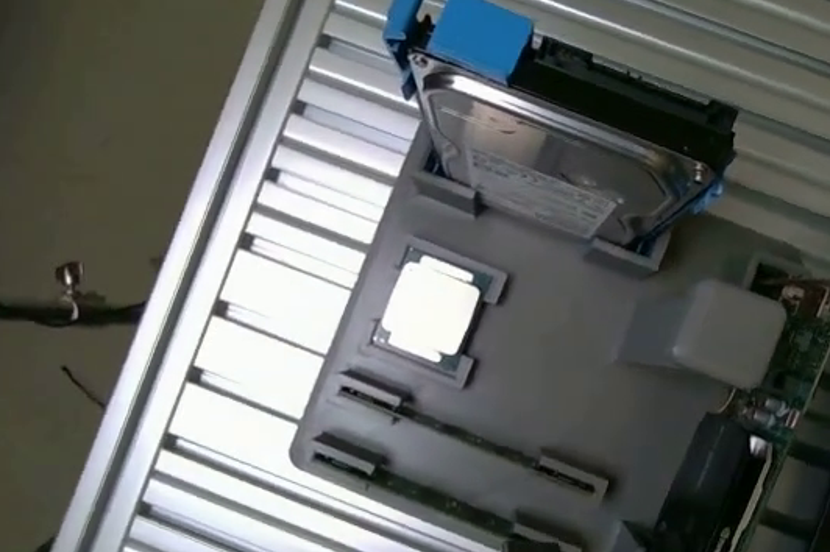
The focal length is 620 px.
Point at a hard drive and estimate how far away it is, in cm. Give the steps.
Pixel: (565, 142)
Opposite edges: (401, 66), (710, 201)
Apparent size = √((710 − 401)² + (201 − 66)²) = 337 px
Real size ≈ 11.0 cm
Depth = focal length × real size / apparent size = 620 × 11.0 / 337 = 20.2 cm
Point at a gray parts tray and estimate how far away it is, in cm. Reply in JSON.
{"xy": [464, 452], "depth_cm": 32.6}
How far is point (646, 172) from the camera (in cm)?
18.9
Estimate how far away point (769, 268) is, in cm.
28.7
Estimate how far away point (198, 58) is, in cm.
122.0
